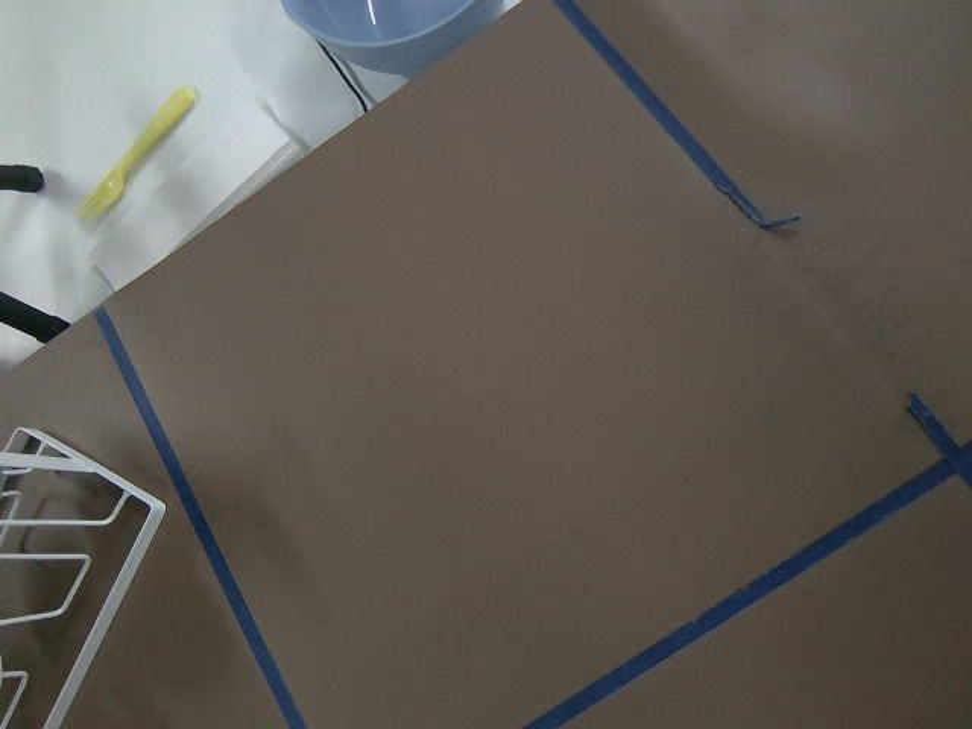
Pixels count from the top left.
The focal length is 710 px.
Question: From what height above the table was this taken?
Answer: around 0.425 m

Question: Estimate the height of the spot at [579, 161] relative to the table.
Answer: around 0.000 m

